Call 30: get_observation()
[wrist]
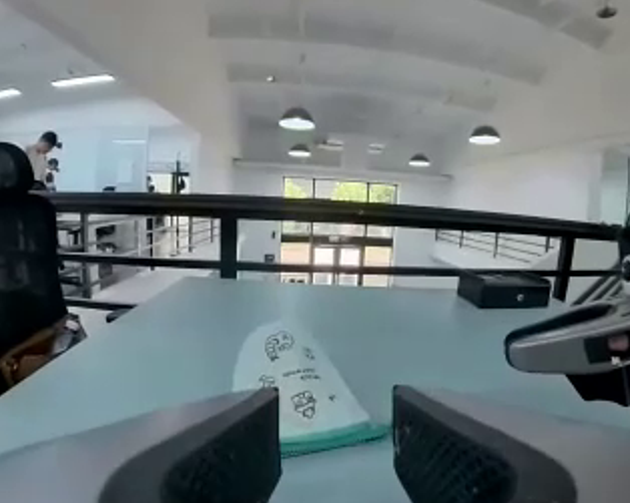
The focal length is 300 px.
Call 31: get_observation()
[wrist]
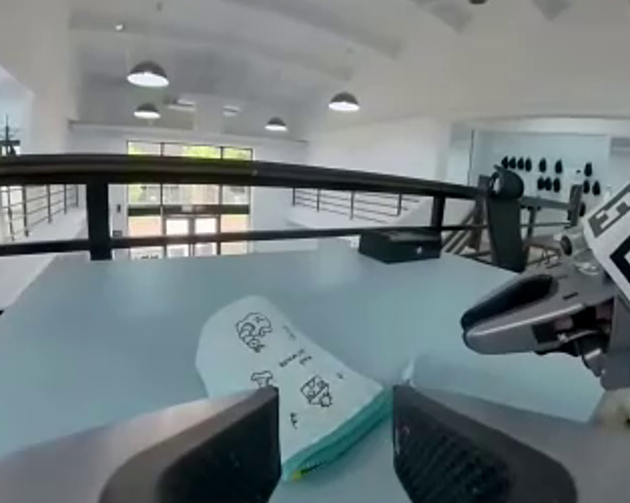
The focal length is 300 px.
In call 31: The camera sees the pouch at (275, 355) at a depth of 28 cm.
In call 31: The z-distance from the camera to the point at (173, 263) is 73 cm.
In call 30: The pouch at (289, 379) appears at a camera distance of 34 cm.
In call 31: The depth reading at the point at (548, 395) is 29 cm.
